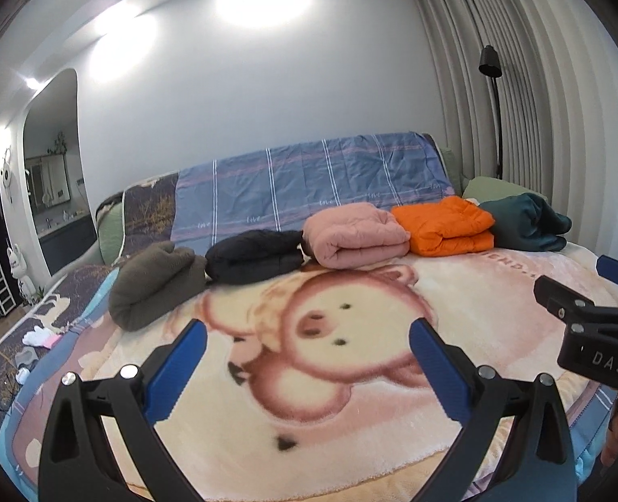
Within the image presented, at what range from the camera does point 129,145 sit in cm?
118.9

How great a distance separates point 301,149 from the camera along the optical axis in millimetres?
1238

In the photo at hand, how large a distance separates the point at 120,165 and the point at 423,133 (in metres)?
1.916

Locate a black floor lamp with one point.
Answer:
(490,62)

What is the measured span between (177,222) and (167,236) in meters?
0.093

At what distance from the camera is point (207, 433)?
0.201 meters

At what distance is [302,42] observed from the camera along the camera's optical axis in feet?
3.726

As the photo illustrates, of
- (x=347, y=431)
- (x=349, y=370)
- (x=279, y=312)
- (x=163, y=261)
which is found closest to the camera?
(x=347, y=431)

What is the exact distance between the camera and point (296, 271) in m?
0.548

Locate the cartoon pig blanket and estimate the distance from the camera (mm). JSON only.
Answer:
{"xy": [347, 416], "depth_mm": 213}

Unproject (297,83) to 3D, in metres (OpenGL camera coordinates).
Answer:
(-0.063, 0.983, -1.223)

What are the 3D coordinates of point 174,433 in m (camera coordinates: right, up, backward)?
(-0.152, -0.209, -0.195)

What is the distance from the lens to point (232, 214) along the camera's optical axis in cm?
115.5

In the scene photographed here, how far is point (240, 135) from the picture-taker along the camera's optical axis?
1.271 m

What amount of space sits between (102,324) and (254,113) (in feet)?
4.197

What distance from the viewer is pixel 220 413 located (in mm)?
228

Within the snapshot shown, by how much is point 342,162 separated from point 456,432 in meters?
1.240

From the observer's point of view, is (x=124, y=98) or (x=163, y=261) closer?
(x=163, y=261)

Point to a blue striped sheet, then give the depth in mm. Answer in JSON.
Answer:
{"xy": [307, 181], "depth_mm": 1204}

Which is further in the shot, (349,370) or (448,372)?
(349,370)
